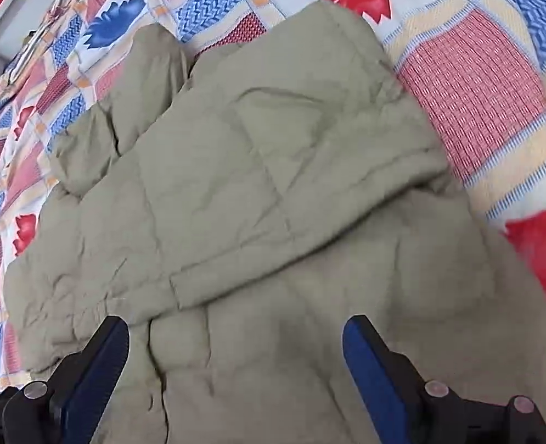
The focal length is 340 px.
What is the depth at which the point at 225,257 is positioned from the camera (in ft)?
0.706

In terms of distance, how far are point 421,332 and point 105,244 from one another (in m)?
0.264

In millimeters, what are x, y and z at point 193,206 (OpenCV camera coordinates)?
(-55, -11, 232)

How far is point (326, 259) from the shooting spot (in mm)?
190

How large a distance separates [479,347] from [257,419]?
0.445ft

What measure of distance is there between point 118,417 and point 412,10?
1.358 feet

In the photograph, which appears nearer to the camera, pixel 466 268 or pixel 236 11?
pixel 466 268

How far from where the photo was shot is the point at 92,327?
274 mm

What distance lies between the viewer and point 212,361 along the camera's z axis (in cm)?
21.6

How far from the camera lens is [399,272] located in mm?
166

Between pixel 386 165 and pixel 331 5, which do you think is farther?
pixel 331 5

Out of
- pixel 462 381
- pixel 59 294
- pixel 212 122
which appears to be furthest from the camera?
pixel 59 294

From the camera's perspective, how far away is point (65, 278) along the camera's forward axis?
31.5 centimetres

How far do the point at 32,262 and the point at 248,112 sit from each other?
34.1cm

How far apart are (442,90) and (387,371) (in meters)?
0.187

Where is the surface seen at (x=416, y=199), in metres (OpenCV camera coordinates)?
(0.076, -0.012, 0.167)

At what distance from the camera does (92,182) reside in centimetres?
33.3

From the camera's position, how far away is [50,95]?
0.445m

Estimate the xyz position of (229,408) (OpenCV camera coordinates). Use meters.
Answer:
(-0.026, 0.121, 0.194)

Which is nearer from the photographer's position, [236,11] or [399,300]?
[399,300]

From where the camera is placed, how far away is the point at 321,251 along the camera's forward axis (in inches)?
7.63

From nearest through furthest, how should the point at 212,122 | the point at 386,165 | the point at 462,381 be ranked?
the point at 462,381
the point at 386,165
the point at 212,122

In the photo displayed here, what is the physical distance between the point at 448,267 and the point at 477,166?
0.068 m
